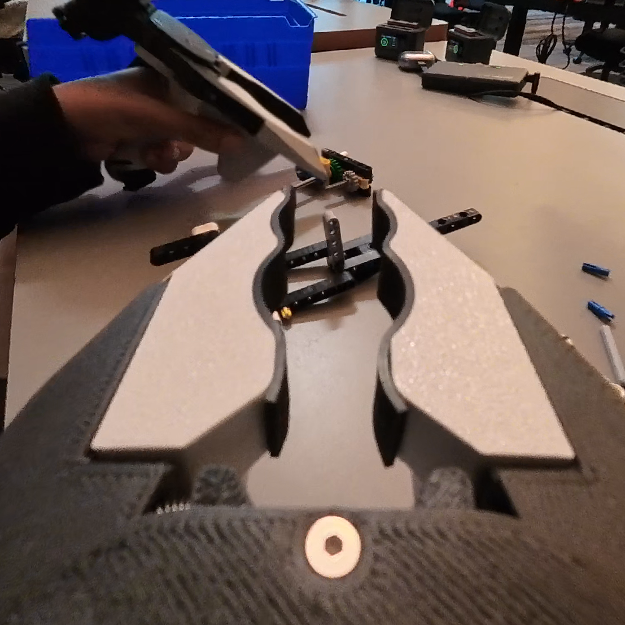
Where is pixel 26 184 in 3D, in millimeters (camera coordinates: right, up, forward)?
(-186, 89, 297)

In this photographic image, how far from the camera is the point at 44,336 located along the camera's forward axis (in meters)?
0.251

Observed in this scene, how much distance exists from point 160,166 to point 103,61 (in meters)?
0.202

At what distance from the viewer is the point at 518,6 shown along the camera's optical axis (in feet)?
6.649

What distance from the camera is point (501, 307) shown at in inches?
3.44

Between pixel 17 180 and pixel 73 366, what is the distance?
0.279 m

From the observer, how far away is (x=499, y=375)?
0.249 feet

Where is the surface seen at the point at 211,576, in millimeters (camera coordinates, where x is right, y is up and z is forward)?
(-10, -26, 54)

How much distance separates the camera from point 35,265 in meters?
0.293

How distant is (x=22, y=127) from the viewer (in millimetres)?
279

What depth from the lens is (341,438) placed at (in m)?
0.206

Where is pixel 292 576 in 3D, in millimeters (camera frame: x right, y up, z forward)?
(-2, -26, 54)

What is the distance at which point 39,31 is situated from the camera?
40.4 centimetres

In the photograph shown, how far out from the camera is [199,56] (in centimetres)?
27.0

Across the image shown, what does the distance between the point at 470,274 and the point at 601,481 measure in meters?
0.045
